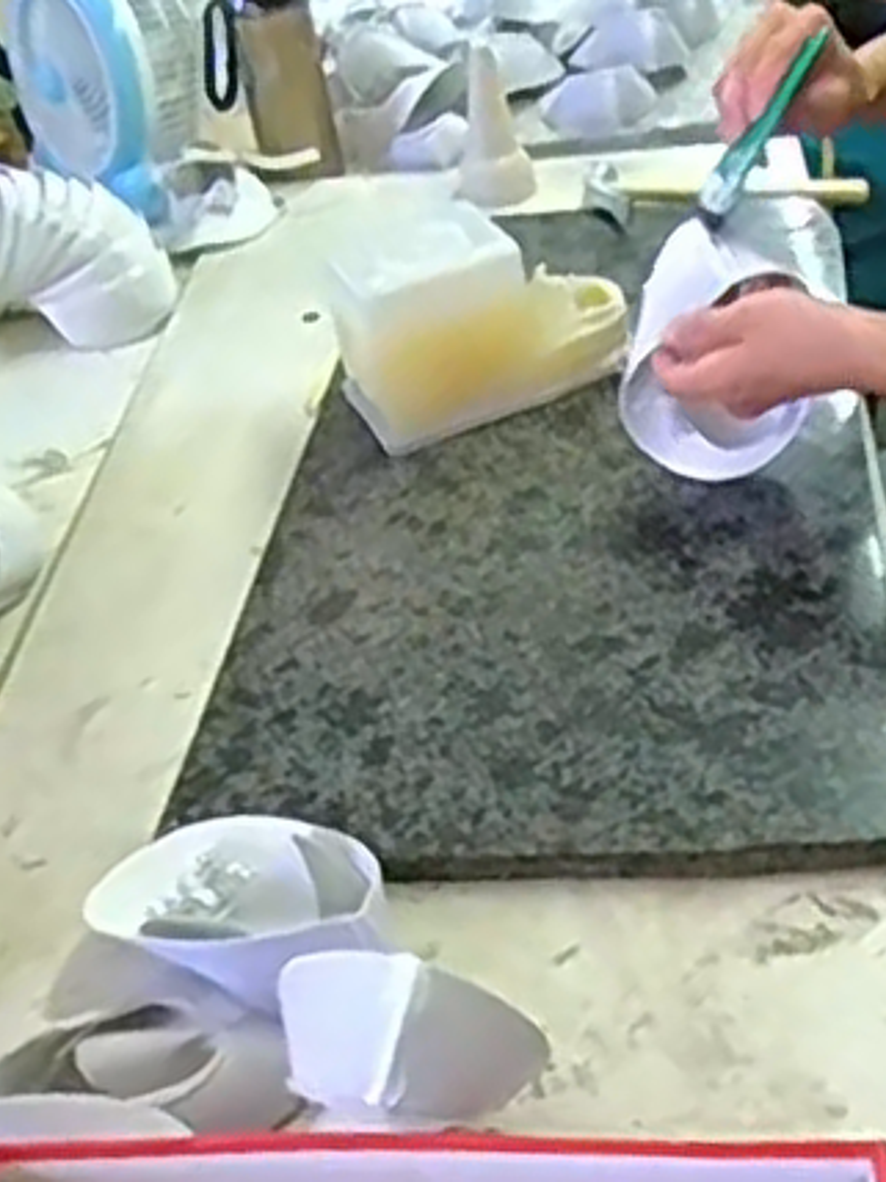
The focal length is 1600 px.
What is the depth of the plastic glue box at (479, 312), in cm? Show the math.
Opposite edges: (333, 327), (628, 327)
Real size ~ 20.1 cm
Apparent size = 628 - 333 = 295 px
Distance = focal length * real size / apparent size = 1600 * 20.1 / 295 = 109.0 cm
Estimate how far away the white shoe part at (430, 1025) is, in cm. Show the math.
Opposite edges: (283, 1030), (549, 1046)
Real size ~ 9.4 cm
Apparent size = sqrt((549 - 283)**2 + (1046 - 1030)**2) = 266 px
Distance = focal length * real size / apparent size = 1600 * 9.4 / 266 = 56.5 cm
